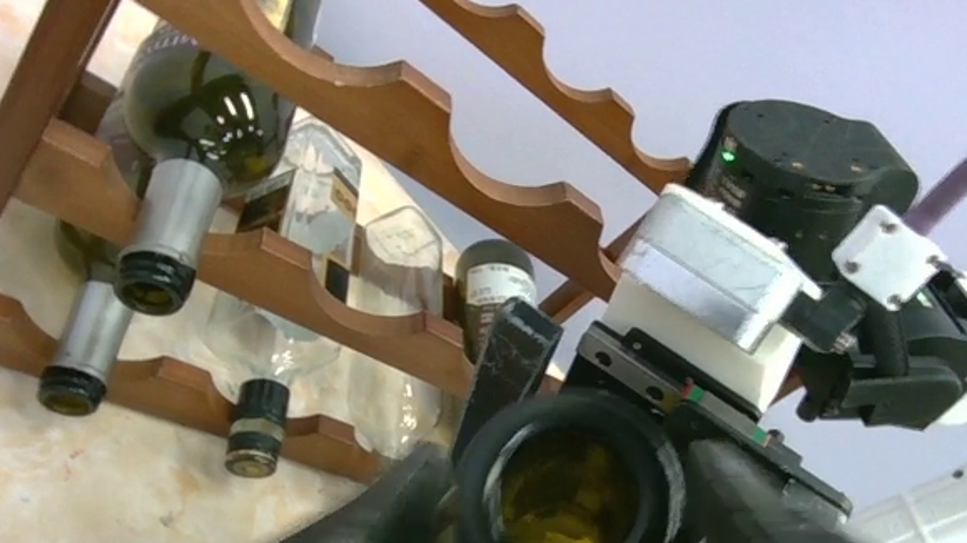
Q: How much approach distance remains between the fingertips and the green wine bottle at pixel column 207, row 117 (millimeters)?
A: The green wine bottle at pixel column 207, row 117 is 221 mm ahead.
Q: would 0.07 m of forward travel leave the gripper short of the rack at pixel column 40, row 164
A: Yes
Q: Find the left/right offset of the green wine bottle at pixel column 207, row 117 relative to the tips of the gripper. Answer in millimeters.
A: Roughly 167 mm left for the green wine bottle at pixel column 207, row 117.
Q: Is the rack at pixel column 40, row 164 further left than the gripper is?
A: Yes
